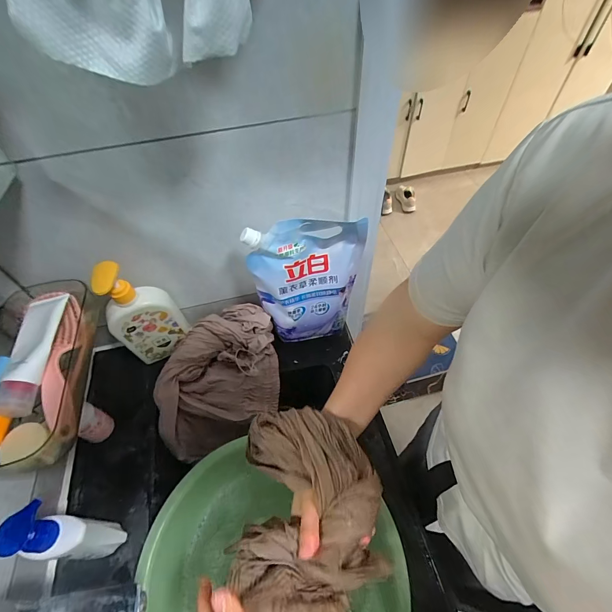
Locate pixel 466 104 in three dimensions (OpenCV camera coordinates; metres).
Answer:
(1.066, -1.341, 2.166)

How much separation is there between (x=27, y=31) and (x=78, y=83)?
107 mm

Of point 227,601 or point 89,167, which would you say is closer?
point 227,601

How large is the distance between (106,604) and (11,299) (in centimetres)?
40.8

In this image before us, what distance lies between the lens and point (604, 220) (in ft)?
0.56

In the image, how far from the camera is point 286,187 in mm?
476

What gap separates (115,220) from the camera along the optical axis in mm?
442

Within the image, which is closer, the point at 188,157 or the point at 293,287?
the point at 188,157

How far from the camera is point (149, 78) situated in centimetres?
25.1

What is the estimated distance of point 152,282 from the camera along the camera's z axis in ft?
1.79

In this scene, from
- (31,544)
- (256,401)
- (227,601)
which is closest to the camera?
(227,601)

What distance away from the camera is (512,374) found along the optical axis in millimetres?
217

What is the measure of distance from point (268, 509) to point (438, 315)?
461mm

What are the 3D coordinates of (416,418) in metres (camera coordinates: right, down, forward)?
(0.293, 0.297, 0.863)

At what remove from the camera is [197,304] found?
617mm

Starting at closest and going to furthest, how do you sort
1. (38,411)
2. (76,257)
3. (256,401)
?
(38,411)
(76,257)
(256,401)

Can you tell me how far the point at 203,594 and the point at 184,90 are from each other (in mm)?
483

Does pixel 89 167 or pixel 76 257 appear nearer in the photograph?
pixel 89 167

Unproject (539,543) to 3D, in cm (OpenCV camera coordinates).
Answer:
(14.6, 14.9, 20.4)

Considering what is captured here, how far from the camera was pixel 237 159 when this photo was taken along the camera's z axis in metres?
0.42

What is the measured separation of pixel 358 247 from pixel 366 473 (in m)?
0.33

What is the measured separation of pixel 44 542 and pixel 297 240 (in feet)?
1.53

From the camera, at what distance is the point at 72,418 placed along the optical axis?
390 mm
